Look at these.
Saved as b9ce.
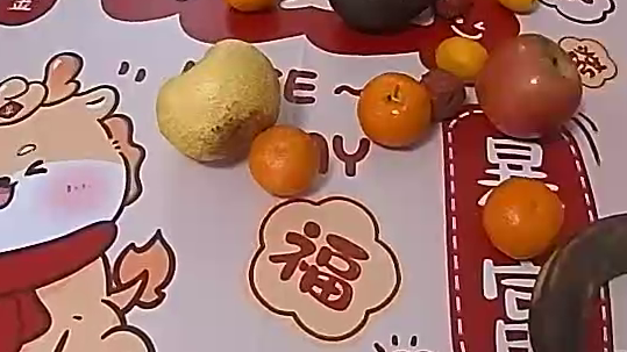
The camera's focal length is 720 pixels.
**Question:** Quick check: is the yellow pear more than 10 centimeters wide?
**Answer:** No.

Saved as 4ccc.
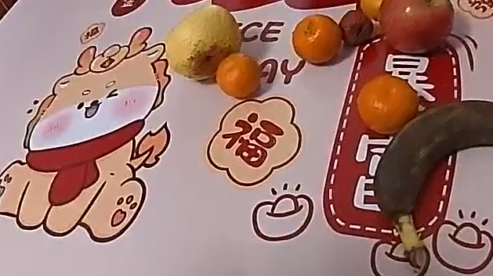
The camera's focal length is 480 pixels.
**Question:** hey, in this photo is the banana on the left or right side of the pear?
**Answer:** right

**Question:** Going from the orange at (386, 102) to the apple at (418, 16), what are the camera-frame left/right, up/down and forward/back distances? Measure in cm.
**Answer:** right 3.5, up 7.6 and forward 2.4

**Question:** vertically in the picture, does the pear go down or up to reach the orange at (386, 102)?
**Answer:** down

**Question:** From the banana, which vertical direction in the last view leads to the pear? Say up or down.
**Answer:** up

